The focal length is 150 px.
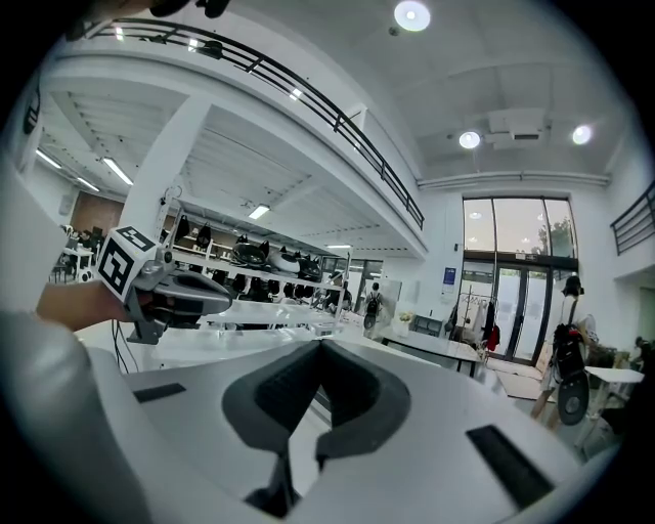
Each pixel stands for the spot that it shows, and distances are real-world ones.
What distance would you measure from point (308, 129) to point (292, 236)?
1.15 m

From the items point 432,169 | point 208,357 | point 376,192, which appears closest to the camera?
point 208,357

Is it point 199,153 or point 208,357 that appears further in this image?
point 199,153

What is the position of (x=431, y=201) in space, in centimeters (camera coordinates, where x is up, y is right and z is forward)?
(202.1, 338.4, 414.6)

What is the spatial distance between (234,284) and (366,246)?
4.38 meters

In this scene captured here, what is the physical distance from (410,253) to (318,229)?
285.2 cm

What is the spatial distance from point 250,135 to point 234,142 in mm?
558

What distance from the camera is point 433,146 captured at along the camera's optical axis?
129.34 inches

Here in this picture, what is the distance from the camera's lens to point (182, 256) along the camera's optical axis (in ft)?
2.89

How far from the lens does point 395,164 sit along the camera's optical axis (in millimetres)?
3294

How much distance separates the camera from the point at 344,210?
2.92 meters

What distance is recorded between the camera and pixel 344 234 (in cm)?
411.0

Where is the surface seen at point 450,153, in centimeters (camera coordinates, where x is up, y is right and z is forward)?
(327.6, 368.8, 317.9)

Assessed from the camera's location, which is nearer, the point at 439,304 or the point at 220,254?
the point at 439,304

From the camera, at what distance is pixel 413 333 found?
6.048 ft

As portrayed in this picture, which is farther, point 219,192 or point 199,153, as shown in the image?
point 219,192

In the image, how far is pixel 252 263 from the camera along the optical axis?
4.122ft

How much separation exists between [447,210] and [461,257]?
1.50m

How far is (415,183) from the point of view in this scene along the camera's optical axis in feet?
13.53

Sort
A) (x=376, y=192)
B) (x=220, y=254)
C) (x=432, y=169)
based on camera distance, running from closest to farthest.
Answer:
(x=376, y=192)
(x=432, y=169)
(x=220, y=254)

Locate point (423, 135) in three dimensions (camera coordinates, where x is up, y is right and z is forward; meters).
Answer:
(3.544, 2.692, 3.070)

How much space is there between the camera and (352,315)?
16.503 feet

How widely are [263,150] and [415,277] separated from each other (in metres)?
4.59
